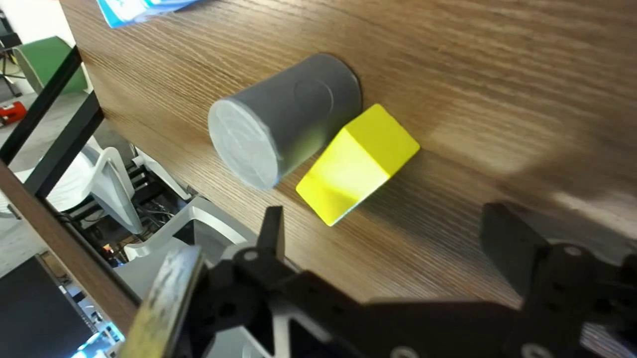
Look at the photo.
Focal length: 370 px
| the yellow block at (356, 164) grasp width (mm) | 29 |
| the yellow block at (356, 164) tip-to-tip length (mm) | 62 |
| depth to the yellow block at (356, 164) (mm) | 160 |
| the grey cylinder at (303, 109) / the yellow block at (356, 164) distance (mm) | 33 |
